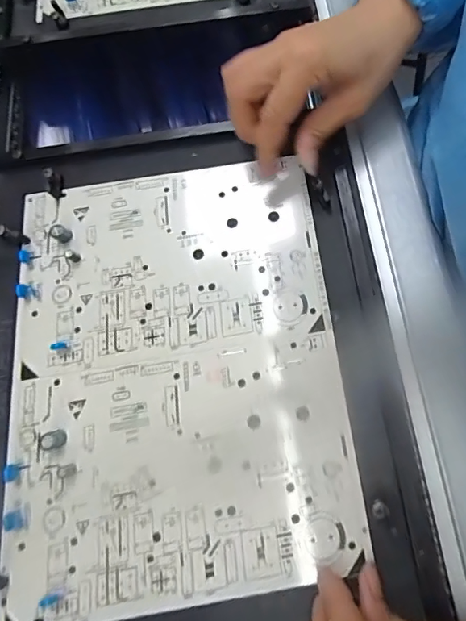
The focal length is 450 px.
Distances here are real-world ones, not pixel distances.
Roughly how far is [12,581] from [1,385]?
10.6cm

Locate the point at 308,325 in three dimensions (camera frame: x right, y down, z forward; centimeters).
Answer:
(5.2, 0.6, 30.5)

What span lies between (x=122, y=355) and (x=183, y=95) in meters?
0.289

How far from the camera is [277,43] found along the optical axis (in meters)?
0.257

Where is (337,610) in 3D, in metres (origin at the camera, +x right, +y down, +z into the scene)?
(0.055, 0.139, 0.253)

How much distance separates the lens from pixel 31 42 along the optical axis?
0.367m

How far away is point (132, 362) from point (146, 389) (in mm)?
20

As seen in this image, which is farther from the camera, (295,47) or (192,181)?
(192,181)

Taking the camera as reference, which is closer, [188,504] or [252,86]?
[252,86]

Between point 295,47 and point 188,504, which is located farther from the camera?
point 188,504

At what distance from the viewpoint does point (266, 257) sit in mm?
316

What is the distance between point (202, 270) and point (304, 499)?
153mm

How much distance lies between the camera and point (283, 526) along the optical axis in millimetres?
292

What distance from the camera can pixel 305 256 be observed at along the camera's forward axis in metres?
0.311

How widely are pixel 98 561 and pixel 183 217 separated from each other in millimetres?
208

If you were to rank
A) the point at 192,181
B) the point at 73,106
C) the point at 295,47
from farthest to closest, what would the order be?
the point at 73,106 > the point at 192,181 > the point at 295,47

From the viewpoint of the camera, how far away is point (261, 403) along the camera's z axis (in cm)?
30.2

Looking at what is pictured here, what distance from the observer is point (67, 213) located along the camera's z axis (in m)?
0.344

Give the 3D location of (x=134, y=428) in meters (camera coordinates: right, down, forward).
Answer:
(-0.056, 0.065, 0.313)

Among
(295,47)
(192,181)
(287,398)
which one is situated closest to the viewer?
(295,47)

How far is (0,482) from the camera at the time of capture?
31.9cm

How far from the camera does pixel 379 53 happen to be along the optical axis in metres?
0.245

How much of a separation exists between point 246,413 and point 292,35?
0.787 feet
